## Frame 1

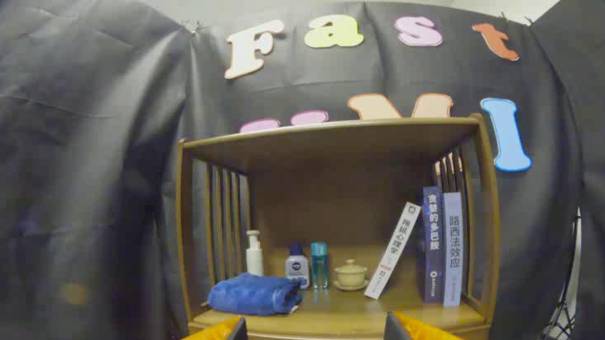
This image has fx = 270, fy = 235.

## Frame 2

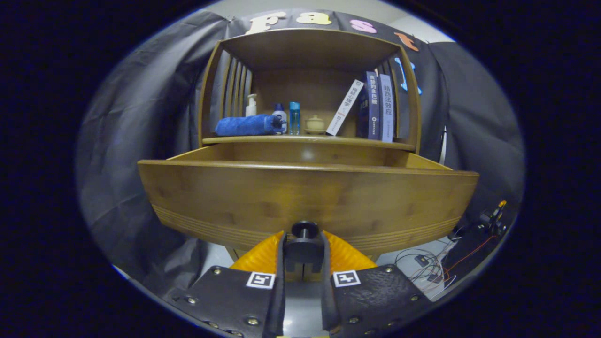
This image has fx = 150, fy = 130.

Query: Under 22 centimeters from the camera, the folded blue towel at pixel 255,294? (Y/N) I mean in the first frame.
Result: N
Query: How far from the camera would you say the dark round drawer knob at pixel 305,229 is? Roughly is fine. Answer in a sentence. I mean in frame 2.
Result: The dark round drawer knob at pixel 305,229 is at a depth of 14 centimeters.
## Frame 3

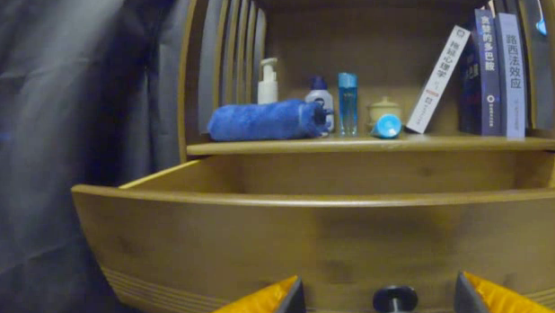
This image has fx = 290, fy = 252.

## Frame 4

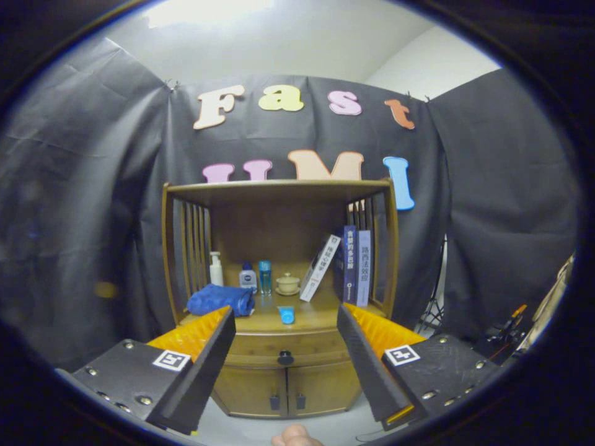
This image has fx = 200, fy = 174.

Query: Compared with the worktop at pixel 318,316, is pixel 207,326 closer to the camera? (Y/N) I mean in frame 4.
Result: Y
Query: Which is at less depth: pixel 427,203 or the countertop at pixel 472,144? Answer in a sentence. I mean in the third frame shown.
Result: Between the countertop at pixel 472,144 and pixel 427,203, the nearer to the camera turns out to be pixel 427,203.
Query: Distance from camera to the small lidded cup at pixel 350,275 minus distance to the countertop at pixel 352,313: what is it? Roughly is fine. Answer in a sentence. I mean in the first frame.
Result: The range offset of the small lidded cup at pixel 350,275 beyond the countertop at pixel 352,313 is 15 centimeters.
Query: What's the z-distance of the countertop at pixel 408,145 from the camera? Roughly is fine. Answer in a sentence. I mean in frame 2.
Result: The countertop at pixel 408,145 appears at a camera distance of 30 centimeters.
